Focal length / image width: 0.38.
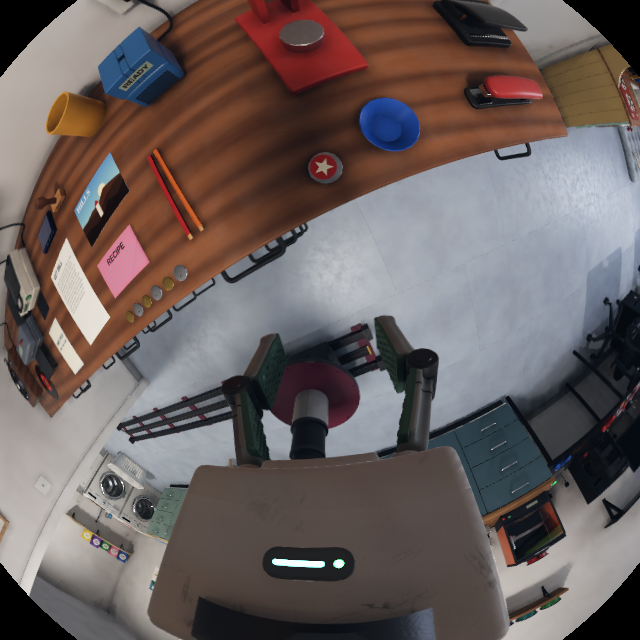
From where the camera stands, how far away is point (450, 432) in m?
1.489

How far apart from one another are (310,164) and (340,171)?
0.123 ft

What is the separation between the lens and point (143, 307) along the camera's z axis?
34.6 centimetres

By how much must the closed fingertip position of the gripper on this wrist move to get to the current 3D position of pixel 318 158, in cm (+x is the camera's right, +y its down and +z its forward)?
(-0.8, -21.3, 9.0)

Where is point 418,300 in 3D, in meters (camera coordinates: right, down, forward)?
(0.507, -0.100, 1.172)

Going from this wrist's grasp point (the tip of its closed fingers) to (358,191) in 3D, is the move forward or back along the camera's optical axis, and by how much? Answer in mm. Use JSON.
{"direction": "forward", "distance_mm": 113}

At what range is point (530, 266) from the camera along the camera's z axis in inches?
41.12

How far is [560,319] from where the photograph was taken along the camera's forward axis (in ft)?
3.876

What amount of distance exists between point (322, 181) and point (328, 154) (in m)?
0.036

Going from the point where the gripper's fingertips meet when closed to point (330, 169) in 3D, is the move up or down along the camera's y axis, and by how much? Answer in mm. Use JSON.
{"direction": "up", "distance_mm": 200}

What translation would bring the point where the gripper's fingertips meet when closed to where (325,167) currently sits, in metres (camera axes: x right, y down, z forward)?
(0.001, -0.202, 0.095)

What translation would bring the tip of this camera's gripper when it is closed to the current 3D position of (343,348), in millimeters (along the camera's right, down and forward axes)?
(122, 137, 1147)

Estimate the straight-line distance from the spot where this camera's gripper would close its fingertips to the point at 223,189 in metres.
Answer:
0.257

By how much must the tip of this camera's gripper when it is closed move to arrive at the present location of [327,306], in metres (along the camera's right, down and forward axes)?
(0.031, -0.085, 1.044)

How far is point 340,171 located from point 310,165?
3.7 cm

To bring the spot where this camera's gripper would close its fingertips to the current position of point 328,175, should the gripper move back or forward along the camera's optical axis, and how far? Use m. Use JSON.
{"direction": "forward", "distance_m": 0.100}

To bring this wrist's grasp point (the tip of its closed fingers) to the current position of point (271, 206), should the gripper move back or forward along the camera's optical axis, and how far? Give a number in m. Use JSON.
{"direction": "forward", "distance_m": 0.123}

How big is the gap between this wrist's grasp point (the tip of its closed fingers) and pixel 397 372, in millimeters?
54

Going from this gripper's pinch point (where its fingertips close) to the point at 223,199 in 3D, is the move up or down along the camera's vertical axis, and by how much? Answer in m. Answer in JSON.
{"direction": "up", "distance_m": 0.177}

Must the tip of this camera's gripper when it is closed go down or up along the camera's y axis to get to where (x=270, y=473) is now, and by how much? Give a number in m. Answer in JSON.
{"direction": "down", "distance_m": 0.023}
